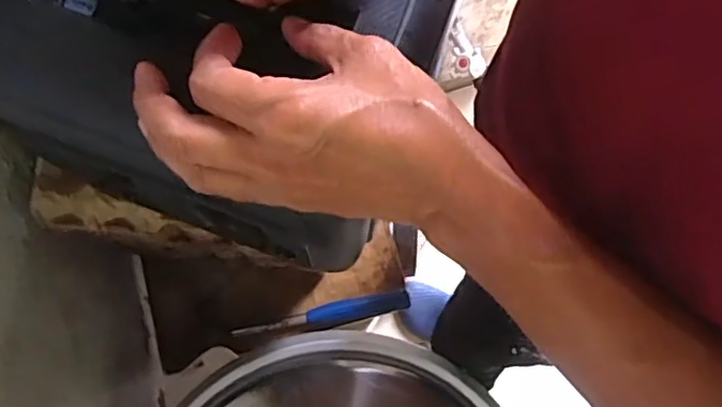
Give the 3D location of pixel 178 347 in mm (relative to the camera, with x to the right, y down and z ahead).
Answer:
(-252, 199, 855)

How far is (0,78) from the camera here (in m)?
0.323

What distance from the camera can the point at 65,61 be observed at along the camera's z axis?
33.0cm

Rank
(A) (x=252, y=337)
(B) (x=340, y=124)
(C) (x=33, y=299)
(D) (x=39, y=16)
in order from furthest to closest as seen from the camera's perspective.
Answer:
(A) (x=252, y=337) → (C) (x=33, y=299) → (D) (x=39, y=16) → (B) (x=340, y=124)

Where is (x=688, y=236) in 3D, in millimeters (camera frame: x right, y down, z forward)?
(145, 15, 275)

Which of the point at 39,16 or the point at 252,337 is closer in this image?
the point at 39,16

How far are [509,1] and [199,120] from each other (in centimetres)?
99.0

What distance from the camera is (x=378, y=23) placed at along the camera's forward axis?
0.340 metres

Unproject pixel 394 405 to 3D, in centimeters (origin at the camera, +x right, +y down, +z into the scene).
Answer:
(3.4, 20.4, 62.7)

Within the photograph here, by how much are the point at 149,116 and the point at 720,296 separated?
262mm

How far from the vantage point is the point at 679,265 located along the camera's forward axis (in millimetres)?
275

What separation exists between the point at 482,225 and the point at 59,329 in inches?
21.00

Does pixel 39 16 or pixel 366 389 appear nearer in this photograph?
pixel 39 16

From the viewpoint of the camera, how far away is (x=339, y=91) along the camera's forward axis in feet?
0.888

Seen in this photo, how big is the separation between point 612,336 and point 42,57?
1.028ft

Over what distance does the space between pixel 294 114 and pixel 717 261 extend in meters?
0.191

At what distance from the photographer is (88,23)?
33.1cm

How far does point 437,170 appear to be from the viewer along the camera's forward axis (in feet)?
0.912

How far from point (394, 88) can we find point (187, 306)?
67.3 cm

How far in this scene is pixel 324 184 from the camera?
0.283 metres

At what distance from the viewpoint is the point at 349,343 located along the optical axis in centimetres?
64.6

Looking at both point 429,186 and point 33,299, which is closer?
point 429,186

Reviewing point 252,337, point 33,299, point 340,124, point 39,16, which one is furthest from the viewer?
point 252,337
